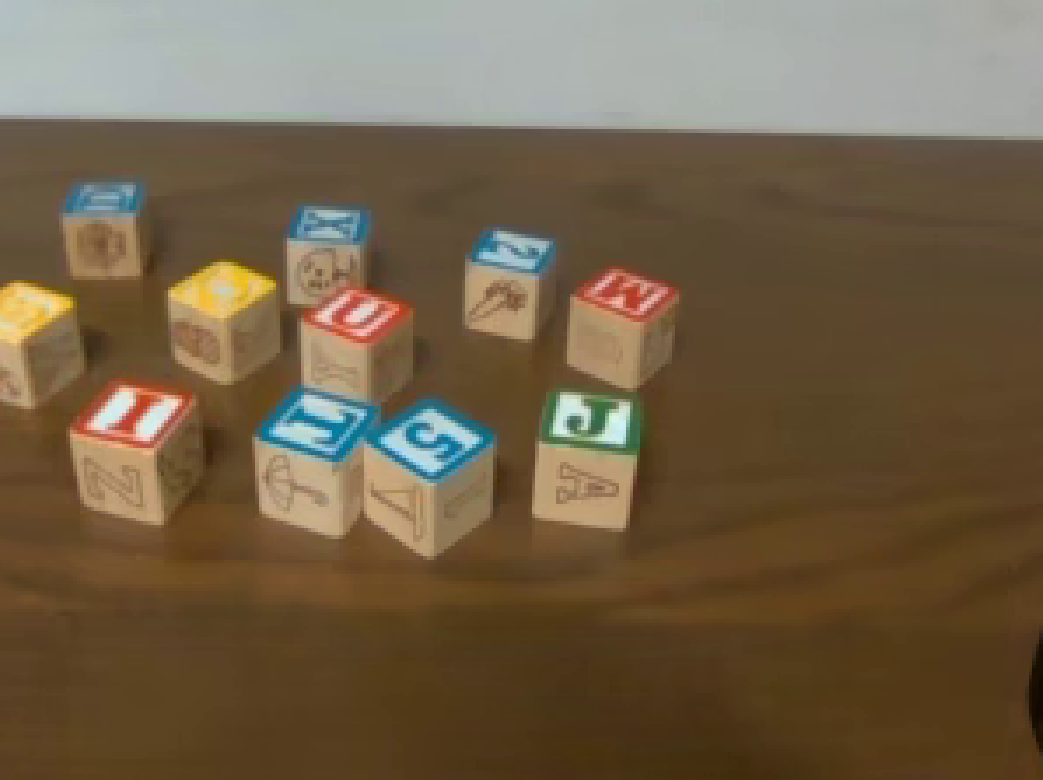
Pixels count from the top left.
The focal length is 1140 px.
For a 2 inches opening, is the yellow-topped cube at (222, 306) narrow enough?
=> yes
